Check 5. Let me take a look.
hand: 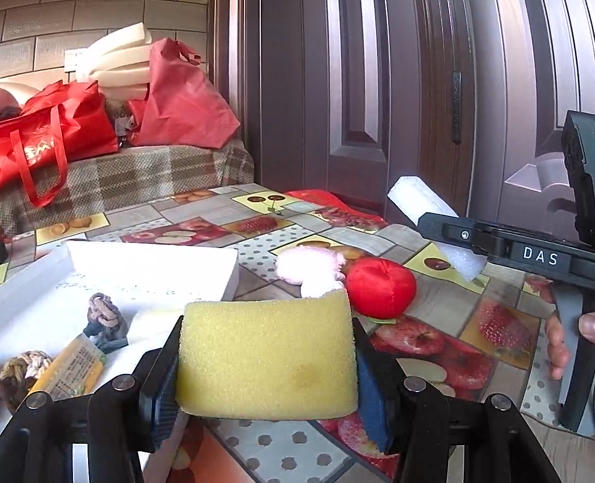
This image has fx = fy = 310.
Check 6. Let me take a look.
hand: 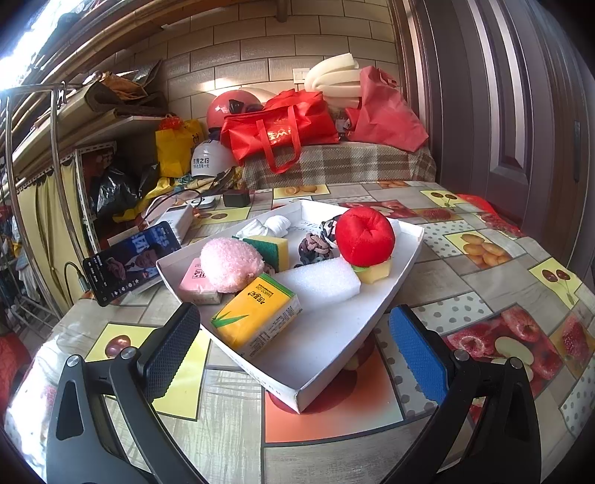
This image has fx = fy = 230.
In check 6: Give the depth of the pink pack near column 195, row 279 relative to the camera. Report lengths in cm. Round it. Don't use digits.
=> twenty-four centimetres
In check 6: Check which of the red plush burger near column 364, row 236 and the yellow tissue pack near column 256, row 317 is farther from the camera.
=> the red plush burger
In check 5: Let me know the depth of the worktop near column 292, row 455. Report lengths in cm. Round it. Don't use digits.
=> fifteen centimetres
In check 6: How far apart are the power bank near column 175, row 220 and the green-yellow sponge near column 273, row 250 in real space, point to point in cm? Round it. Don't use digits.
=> twenty-seven centimetres
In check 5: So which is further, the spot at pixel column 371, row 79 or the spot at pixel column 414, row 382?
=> the spot at pixel column 371, row 79
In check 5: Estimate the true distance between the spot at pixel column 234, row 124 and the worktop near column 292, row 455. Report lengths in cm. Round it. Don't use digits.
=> eighty centimetres
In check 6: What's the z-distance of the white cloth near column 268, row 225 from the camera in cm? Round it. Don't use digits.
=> thirty-seven centimetres
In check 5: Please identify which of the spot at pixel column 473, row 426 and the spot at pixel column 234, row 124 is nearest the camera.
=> the spot at pixel column 473, row 426
